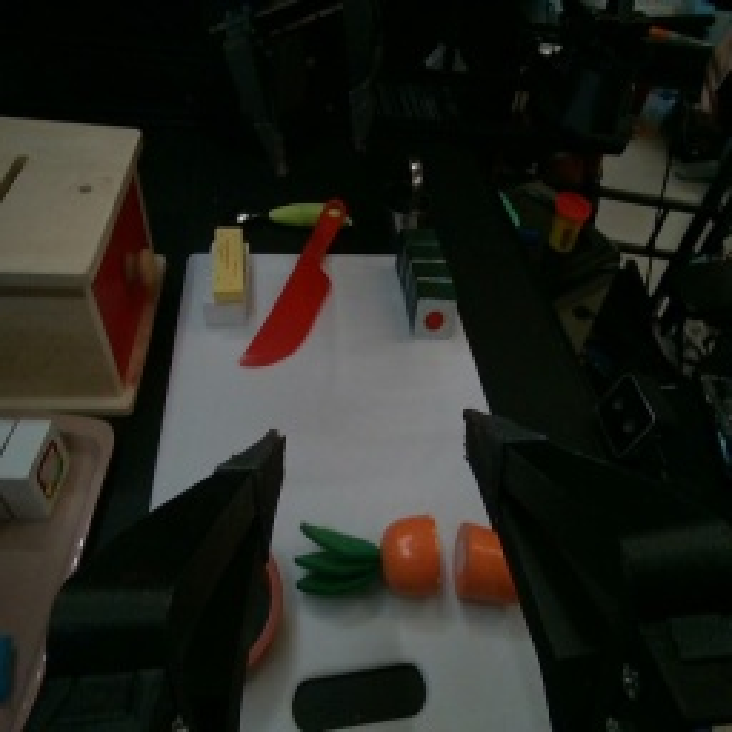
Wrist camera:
Question: Distance from camera: which is greater, pixel 184,361 or pixel 650,178?
Answer: Pixel 650,178.

Question: Tell me the distance between the white board @ 344,433 and pixel 184,361.
Answer: Roughly 14.7 cm.

Question: how far is it pixel 504,653 to pixel 135,390
Answer: approx 30.8 cm

